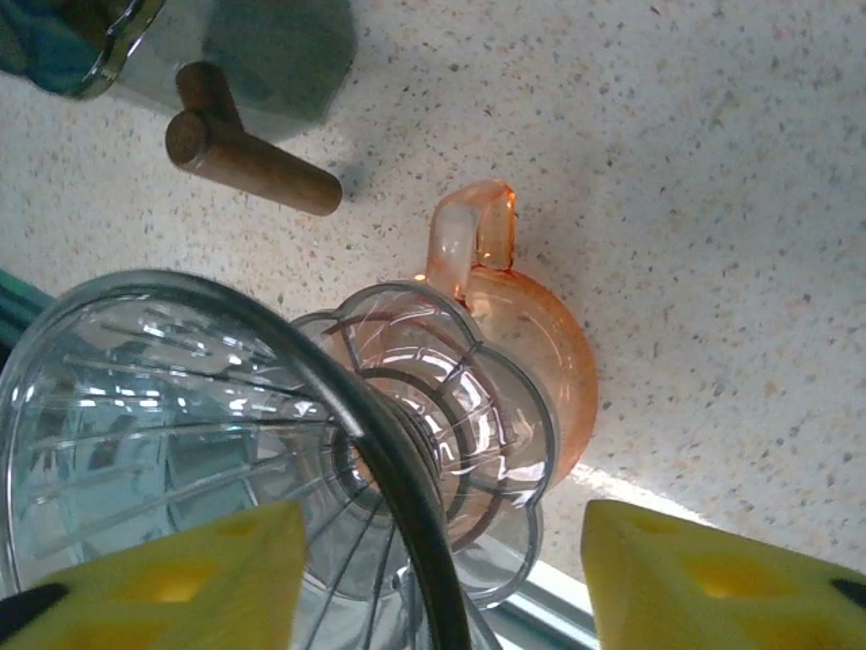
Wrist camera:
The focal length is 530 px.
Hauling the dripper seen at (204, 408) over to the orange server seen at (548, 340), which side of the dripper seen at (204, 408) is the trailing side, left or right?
left
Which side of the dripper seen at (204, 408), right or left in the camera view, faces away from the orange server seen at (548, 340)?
left
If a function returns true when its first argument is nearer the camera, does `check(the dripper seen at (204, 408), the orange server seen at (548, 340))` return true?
yes
